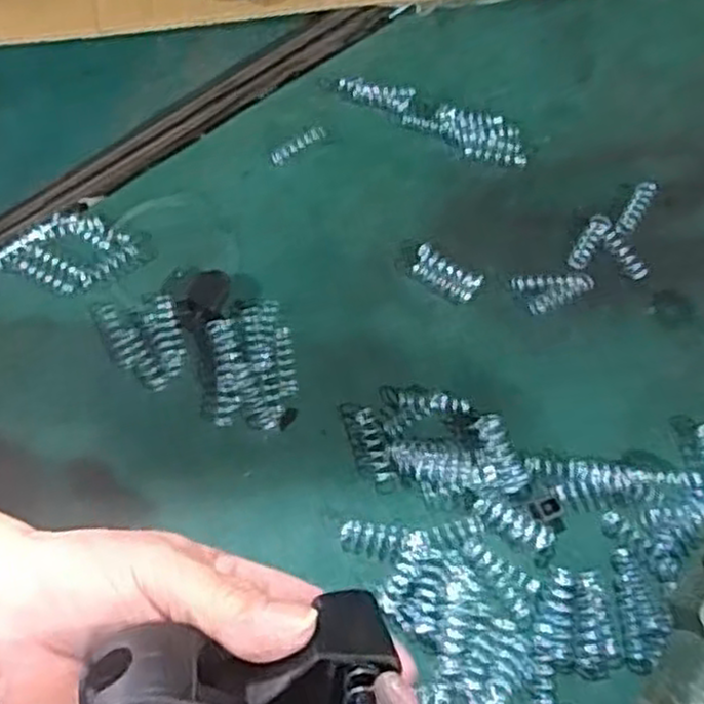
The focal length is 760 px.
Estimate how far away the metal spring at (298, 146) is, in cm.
49.0
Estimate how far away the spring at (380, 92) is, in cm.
51.7
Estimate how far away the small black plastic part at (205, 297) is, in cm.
44.1
